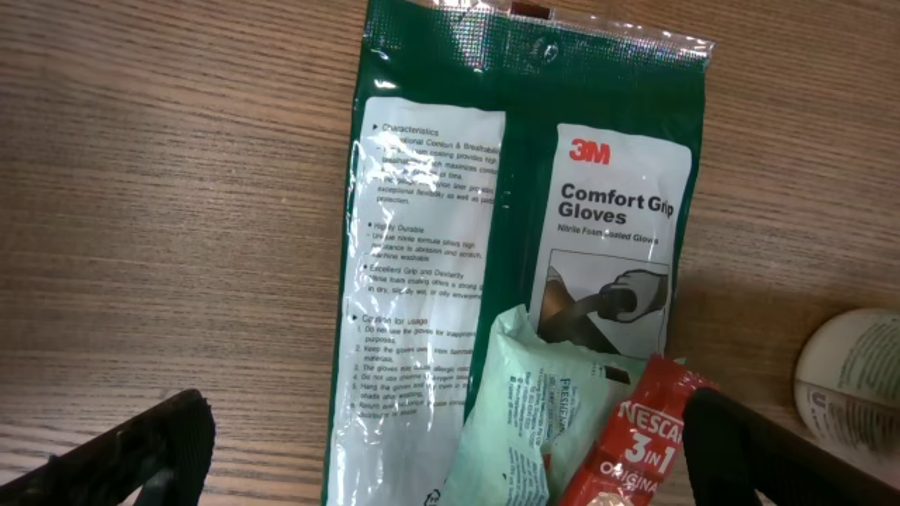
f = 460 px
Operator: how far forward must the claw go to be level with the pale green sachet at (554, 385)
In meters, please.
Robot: 0.039 meters
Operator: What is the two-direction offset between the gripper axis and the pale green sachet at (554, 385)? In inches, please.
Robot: right 1.3 inches, then down 1.1 inches
